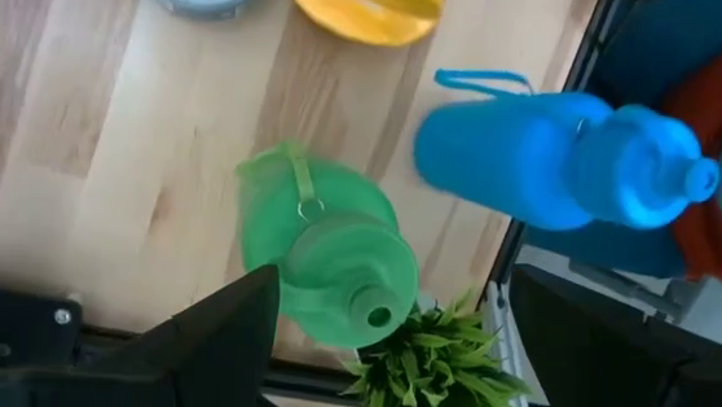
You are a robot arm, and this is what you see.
| depth diff pixel <220, 149> - pixel <533, 156> | 0.085 metres |
| pixel <544, 145> range from camera | 0.209 metres |
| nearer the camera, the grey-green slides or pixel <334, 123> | not in frame |
| farthest of the green bottle and pixel <216, 3> | pixel <216, 3> |
